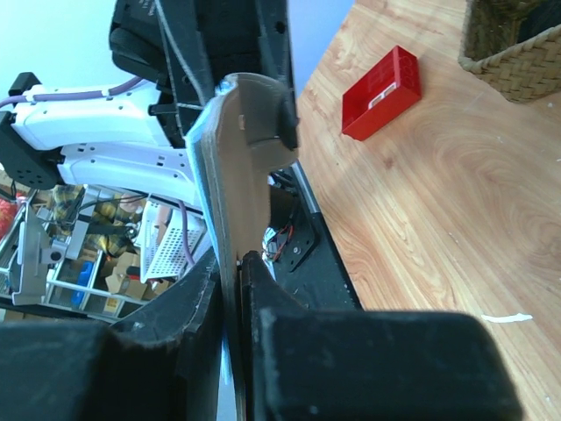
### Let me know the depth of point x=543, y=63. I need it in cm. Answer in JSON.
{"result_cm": 26.6}

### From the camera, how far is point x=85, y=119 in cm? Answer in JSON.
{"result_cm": 39.2}

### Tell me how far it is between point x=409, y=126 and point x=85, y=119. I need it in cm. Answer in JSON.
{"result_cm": 35.5}

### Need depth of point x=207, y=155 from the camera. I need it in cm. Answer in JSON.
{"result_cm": 10.1}

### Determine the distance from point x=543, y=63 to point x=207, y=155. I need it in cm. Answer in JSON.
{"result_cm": 27.0}

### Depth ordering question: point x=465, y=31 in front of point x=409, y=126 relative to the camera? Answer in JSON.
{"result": true}

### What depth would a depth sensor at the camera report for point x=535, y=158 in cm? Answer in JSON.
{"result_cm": 29.3}

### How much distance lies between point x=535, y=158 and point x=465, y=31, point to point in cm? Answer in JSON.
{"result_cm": 11.1}

